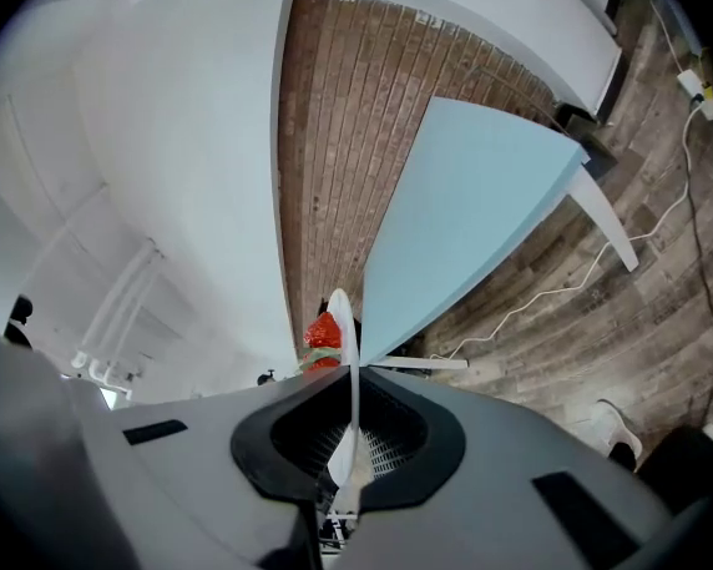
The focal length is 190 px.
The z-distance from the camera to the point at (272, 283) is one hundred fifty-six centimetres.
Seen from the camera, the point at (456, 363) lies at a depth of one hundred fourteen centimetres.
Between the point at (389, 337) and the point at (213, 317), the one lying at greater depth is the point at (213, 317).
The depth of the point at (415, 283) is fifty-eight centimetres.
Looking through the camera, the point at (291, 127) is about seventy-one centimetres away.
